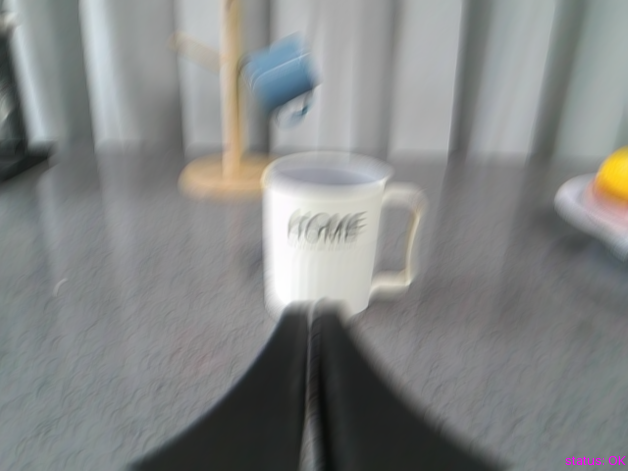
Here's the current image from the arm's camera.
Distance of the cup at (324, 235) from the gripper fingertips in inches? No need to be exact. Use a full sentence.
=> From the end effector fingertips to the cup at (324, 235) it is 7 inches.
